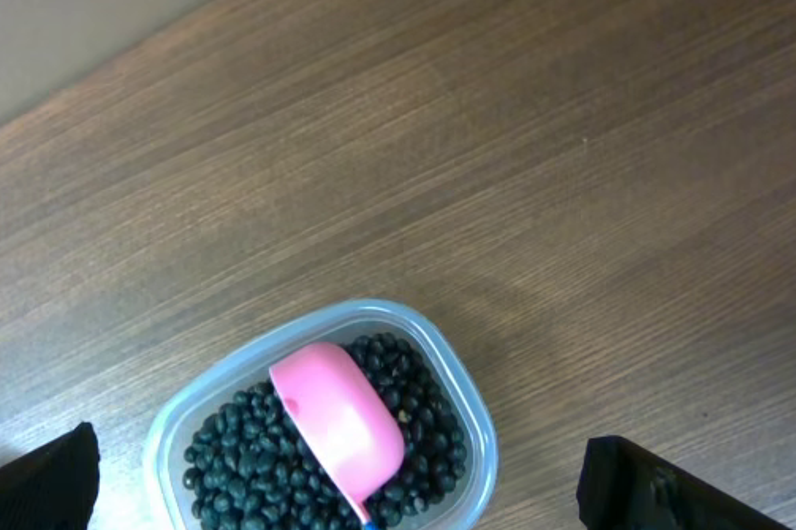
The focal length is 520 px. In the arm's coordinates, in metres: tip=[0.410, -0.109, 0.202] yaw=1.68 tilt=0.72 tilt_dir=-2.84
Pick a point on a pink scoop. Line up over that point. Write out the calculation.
Pink scoop: pixel (347, 427)
Spot straight below the gripper: (402, 434)
Gap right in the picture ≈ -0.022 m
Gap up in the picture ≈ 0.003 m
Picture right, in the arm's axes = (cos(yaw), sin(yaw)) = (cos(1.68), sin(1.68)) = (-0.109, 0.994)
Picture up, in the arm's axes = (-sin(yaw), cos(yaw)) = (-0.994, -0.109)
Move = gap right * picture right + gap up * picture up = -0.022 * (-0.109, 0.994) + 0.003 * (-0.994, -0.109) = (-0.001, -0.022) m
Goal = tip + move = (0.410, -0.109) + (-0.001, -0.022) = (0.409, -0.131) m
Length of the move = sqrt((-0.001)^2 + (-0.022)^2) = 0.022 m
Already lined up (within 0.02 m)? 0.022 >= 0.02, so no
